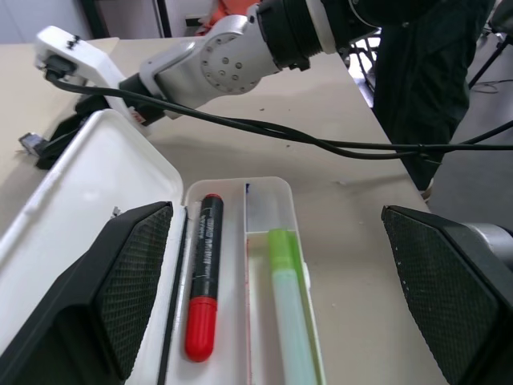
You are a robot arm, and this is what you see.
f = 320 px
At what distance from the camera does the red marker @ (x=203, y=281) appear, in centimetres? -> 19.4 cm
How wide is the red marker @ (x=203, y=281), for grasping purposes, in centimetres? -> 1.7 cm
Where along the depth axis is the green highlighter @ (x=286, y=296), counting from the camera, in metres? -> 0.181 m
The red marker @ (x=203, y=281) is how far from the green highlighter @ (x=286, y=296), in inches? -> 2.0 in
